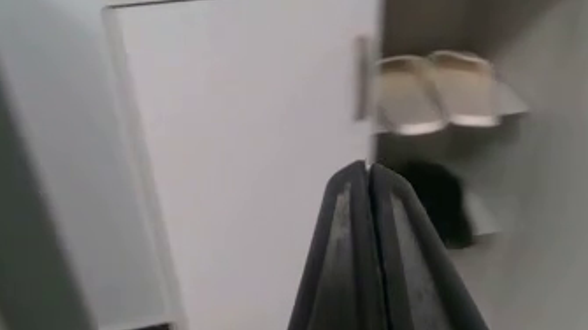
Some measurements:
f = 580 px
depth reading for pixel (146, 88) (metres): 0.552
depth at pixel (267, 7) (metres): 0.542
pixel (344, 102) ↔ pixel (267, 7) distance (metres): 0.128
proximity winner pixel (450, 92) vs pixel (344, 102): pixel (344, 102)
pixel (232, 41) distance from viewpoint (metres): 0.549
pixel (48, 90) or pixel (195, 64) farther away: pixel (48, 90)
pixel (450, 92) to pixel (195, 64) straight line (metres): 0.356
